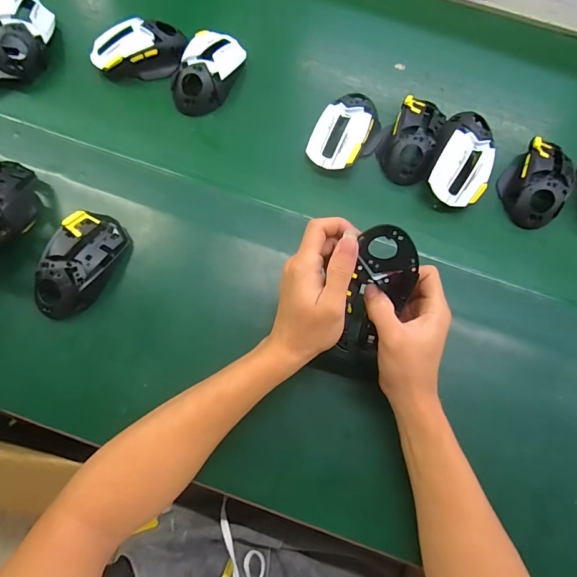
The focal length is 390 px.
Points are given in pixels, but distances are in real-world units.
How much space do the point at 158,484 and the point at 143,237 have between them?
25.7 cm

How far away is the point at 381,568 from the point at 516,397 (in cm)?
27.6

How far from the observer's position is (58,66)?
510 mm

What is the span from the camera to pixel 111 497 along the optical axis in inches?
12.26

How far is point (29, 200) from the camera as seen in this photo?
0.423 metres

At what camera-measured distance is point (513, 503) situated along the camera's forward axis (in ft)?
1.293

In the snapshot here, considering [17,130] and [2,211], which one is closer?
[2,211]

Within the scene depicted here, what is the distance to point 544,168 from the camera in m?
0.454

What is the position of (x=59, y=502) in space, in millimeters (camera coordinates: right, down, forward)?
(-184, 172, 314)

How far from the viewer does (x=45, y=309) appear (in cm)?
40.7

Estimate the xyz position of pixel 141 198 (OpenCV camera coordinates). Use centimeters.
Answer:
(-17.0, -10.4, 45.0)

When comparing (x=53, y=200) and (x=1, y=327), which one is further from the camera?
(x=53, y=200)

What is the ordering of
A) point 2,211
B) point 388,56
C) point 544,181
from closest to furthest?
point 2,211, point 544,181, point 388,56

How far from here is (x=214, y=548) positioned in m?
0.468

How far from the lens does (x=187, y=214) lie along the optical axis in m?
0.451

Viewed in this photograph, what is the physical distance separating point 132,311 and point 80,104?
11.17 inches

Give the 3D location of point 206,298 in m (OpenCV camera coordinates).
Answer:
(-0.090, 0.011, 0.431)

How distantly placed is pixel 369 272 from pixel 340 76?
308 mm

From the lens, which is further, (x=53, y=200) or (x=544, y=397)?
(x=53, y=200)

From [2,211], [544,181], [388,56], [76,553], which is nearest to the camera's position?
[76,553]

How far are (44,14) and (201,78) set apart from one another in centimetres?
22.6

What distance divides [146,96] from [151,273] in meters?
0.238

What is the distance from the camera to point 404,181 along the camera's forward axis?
0.472m
